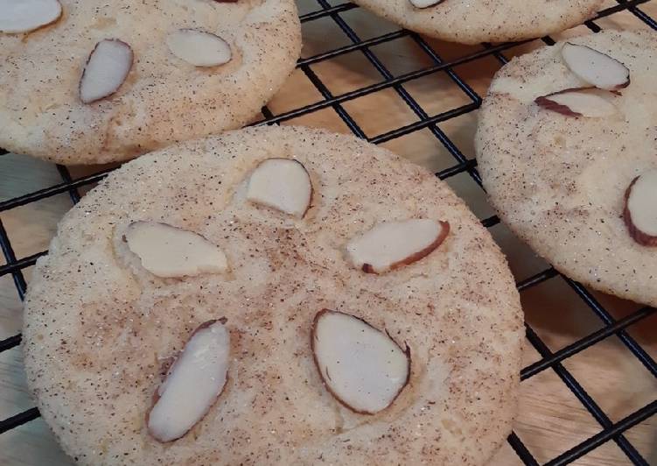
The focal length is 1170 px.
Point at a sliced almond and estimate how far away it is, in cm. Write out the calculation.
Location: (192, 383)
Endpoints: (159, 441), (225, 320)
Apparent span = sqrt((225 - 159)^2 + (441 - 320)^2) = 138 px
Real span: about 1.8 cm
Distance from the camera = focal length * real span / apparent span = 1170 * 1.8 / 138 = 15.3 cm
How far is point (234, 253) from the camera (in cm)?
17.0
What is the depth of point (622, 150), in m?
0.191
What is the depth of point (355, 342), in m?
0.158
